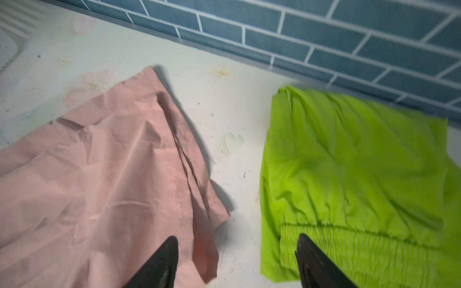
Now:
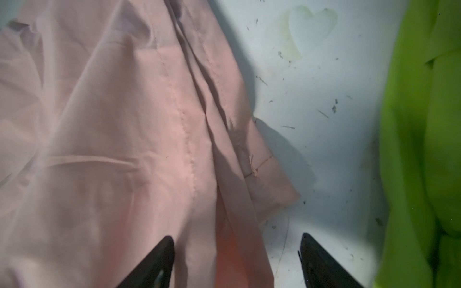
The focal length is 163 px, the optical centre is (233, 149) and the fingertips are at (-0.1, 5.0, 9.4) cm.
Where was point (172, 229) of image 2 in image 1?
[169, 237]
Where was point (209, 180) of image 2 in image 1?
[189, 211]
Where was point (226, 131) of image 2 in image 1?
[197, 186]
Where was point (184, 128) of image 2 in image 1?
[176, 185]
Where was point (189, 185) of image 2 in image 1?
[178, 214]
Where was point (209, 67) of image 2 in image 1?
[189, 157]
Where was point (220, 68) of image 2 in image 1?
[194, 157]
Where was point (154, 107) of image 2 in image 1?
[161, 176]
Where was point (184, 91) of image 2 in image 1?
[177, 168]
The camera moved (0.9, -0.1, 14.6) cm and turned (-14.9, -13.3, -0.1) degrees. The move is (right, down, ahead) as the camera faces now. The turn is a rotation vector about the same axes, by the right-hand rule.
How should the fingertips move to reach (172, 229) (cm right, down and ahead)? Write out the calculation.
Same point in image 1: (169, 237)
Lens distortion: small, but non-square pixels can throw off triangulation
Depth by eye ~ 11.2 cm
Right of the camera ~ -4.2 cm
Down from the camera ~ 5.2 cm
From the fingertips = (right, down, depth) - fingertips = (-4.2, 5.2, 11.2) - (-0.1, 5.0, 9.4) = (-4.1, 0.2, 1.8) cm
Between the fingers? no
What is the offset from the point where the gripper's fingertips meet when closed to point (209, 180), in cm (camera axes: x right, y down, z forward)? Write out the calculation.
Same point in image 1: (189, 211)
Lens distortion: small, but non-square pixels can throw off triangulation
Depth by eye ~ 11.2 cm
Right of the camera = (x - centre x) * depth / focal length = (209 - 233) * 11.2 / 163 = -1.6 cm
Down from the camera = (y - centre y) * depth / focal length = (180 - 149) * 11.2 / 163 = 2.1 cm
From the fingertips = (right, down, depth) - fingertips = (-1.6, 2.1, 11.2) - (-0.1, 5.0, 9.4) = (-1.5, -2.9, 1.8) cm
Between the fingers? no
